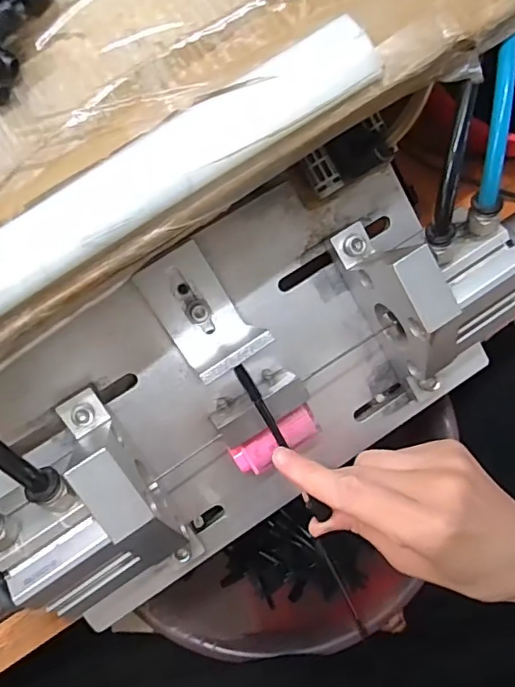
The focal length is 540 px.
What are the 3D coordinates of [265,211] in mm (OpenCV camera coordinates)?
(4, -73, 295)

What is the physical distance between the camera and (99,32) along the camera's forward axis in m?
0.22

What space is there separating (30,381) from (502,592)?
25.8 centimetres

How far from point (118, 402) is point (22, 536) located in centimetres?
8.1

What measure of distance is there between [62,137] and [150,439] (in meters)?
0.15

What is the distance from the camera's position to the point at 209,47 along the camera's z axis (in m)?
0.22

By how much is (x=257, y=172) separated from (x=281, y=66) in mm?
39

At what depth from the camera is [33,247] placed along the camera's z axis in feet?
0.64

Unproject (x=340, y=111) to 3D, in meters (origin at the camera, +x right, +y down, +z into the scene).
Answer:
(0.033, -0.092, 0.214)

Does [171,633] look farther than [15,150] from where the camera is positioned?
Yes

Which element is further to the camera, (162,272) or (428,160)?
(428,160)

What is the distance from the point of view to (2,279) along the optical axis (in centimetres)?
19.4

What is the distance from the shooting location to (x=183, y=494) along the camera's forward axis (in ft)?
0.98

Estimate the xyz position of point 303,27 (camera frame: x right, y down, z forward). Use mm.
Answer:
(18, -126, 215)

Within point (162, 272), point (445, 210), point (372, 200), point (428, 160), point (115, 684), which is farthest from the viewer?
point (115, 684)

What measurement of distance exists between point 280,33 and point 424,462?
0.20m

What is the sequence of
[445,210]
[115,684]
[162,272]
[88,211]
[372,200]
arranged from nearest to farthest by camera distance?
[88,211]
[445,210]
[162,272]
[372,200]
[115,684]

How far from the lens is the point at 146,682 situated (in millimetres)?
475

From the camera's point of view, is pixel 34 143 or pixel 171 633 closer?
pixel 34 143

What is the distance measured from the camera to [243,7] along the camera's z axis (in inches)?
8.60

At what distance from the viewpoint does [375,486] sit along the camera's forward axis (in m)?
0.25

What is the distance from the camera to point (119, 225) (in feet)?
0.65

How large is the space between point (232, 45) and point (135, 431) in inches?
7.47
